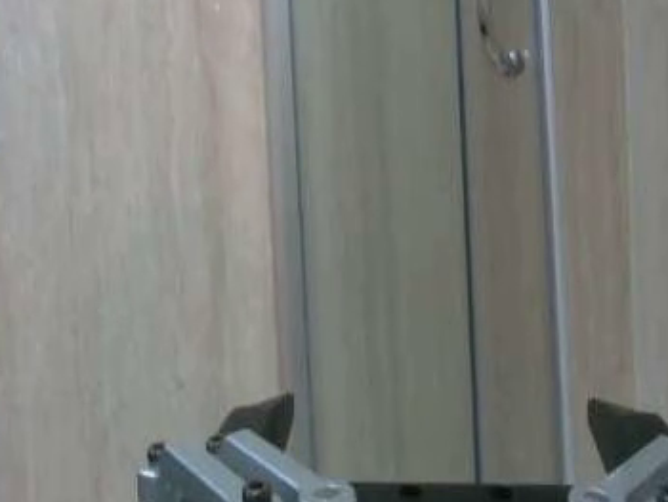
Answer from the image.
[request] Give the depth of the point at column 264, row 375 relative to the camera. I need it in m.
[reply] 0.910 meters
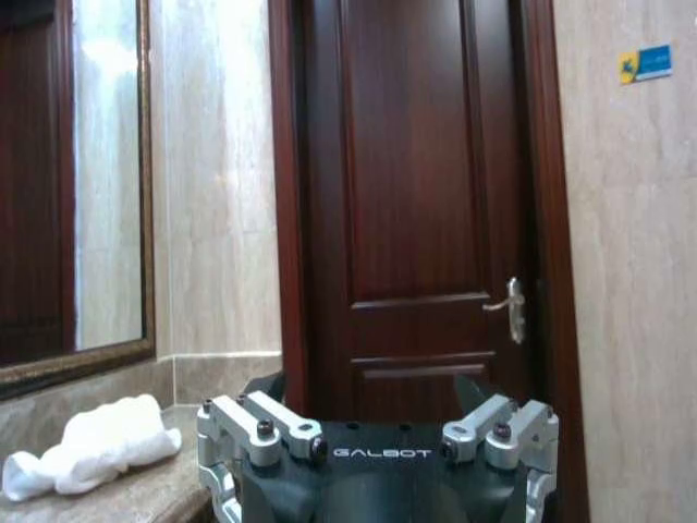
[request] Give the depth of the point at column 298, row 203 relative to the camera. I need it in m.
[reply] 1.086 meters
